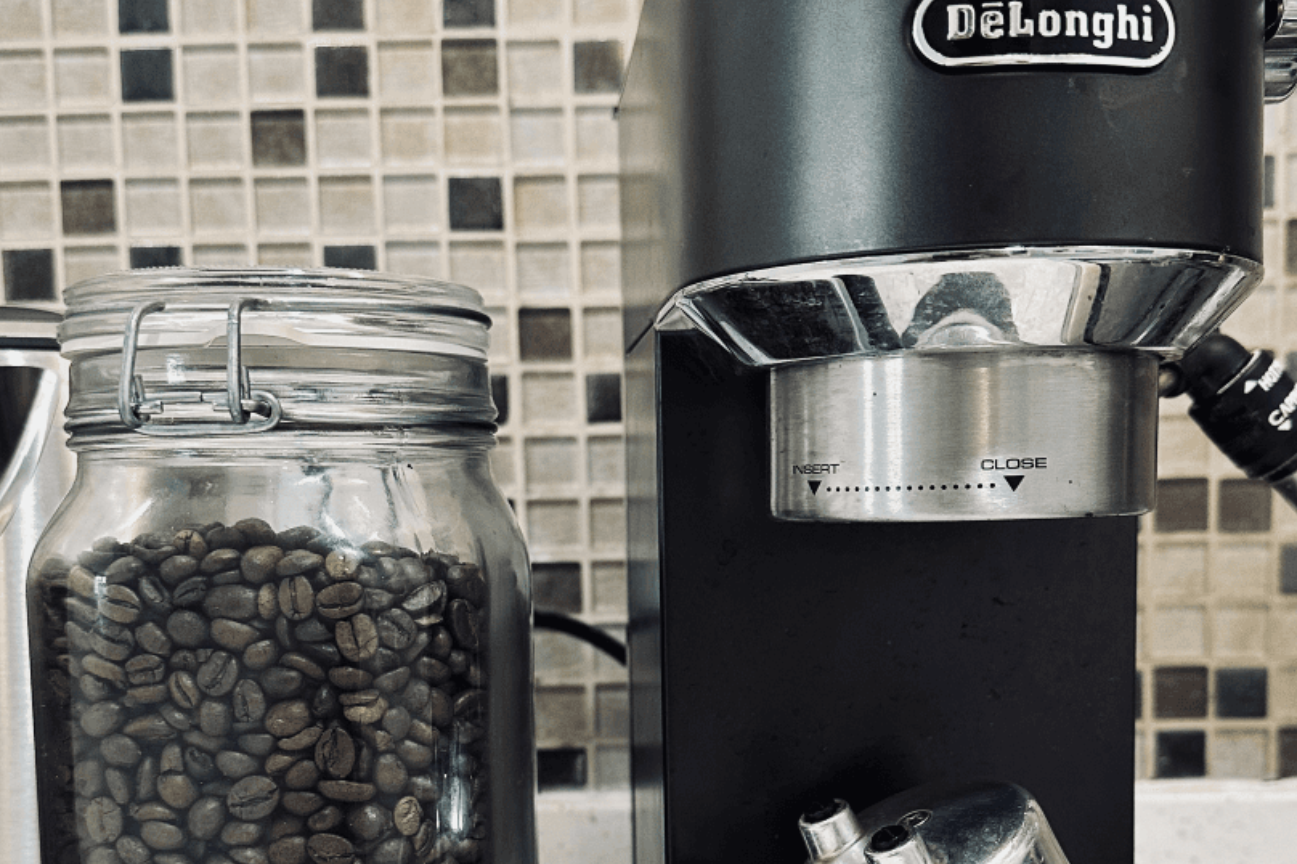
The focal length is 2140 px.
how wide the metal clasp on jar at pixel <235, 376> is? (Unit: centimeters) about 3.4 centimetres
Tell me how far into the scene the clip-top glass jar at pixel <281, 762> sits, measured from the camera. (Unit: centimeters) about 45.0 centimetres
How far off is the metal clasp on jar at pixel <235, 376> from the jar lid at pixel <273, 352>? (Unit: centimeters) about 1.6 centimetres
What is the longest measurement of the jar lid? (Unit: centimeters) about 9.2 centimetres
